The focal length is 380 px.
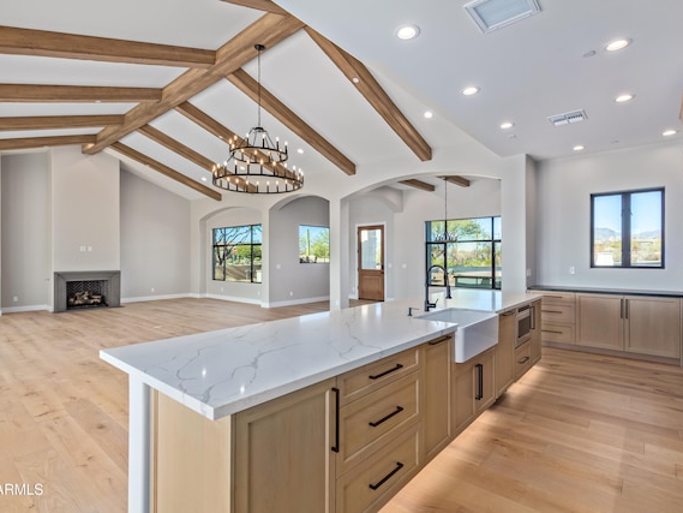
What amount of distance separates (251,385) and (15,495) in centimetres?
196

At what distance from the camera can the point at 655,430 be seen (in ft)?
9.62

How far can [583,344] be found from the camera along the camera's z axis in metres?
5.13

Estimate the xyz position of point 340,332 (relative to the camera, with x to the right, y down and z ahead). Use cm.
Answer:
(-1, 42, 213)

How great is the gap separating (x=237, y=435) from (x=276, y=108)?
18.7 feet

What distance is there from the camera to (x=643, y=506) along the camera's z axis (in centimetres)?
206

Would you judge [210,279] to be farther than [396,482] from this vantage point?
Yes

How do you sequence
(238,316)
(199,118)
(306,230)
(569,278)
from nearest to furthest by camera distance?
(569,278) → (199,118) → (238,316) → (306,230)

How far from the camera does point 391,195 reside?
378 inches

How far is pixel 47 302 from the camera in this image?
940cm

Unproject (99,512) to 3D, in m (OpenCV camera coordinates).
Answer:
(-1.27, 1.34, 1.99)

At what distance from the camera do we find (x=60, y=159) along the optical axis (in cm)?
889

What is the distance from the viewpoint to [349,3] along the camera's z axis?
7.46 ft

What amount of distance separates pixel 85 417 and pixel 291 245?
24.3 feet

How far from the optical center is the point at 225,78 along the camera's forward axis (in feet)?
18.7

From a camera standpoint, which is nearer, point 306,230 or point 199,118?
point 199,118

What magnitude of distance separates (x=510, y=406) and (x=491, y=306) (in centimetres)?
95

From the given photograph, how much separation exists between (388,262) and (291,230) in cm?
279

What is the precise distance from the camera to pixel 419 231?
9581 mm

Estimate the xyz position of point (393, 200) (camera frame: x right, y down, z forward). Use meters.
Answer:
(1.31, -1.43, 9.62)

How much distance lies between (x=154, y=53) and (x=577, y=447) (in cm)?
573

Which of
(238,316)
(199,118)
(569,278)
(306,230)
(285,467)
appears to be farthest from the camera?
(306,230)

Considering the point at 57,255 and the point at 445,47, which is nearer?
the point at 445,47
